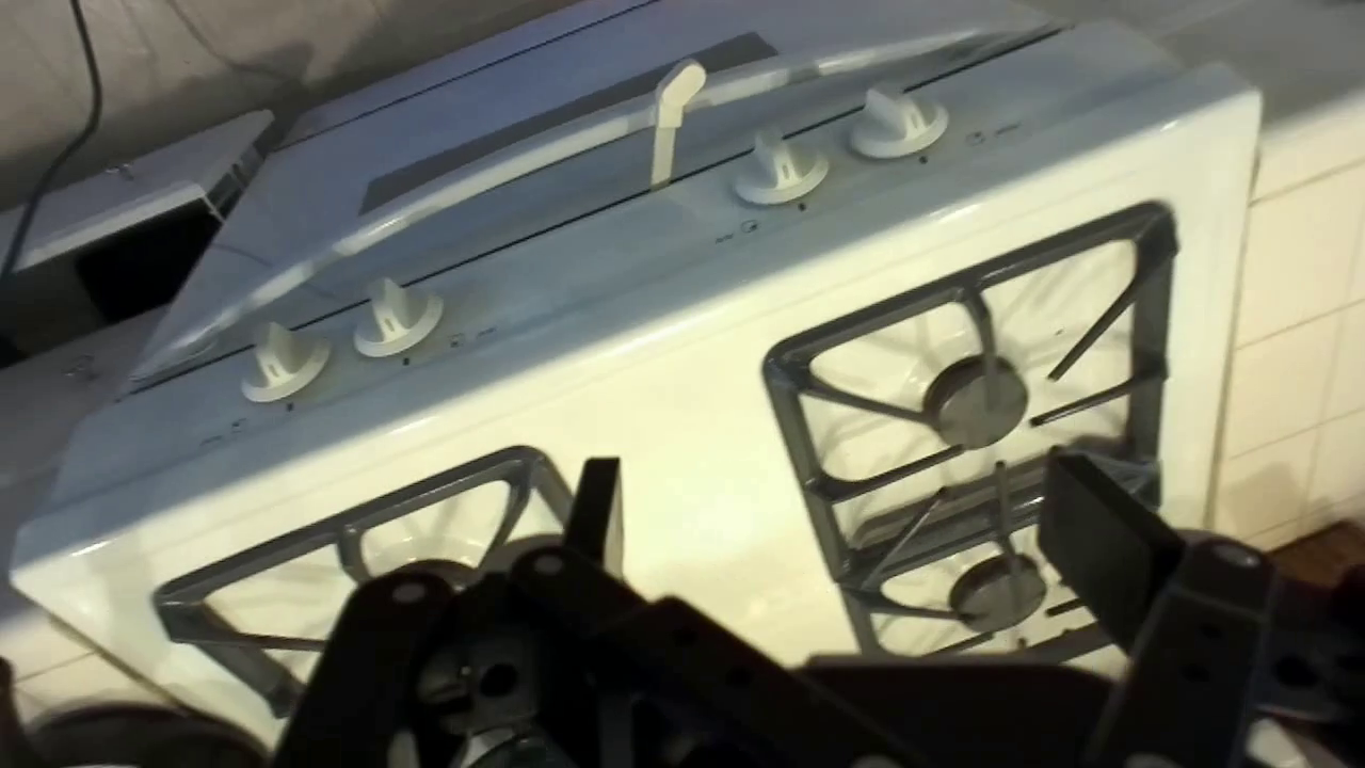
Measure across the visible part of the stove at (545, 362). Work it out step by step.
Actual span: about 73.5 cm
Endpoints: (121, 399), (1231, 304)
Span in the image = sqrt((1231 - 121)^2 + (399 - 304)^2) = 1114 px
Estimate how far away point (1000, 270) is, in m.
0.454
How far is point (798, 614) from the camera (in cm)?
62.1
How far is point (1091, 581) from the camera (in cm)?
14.1
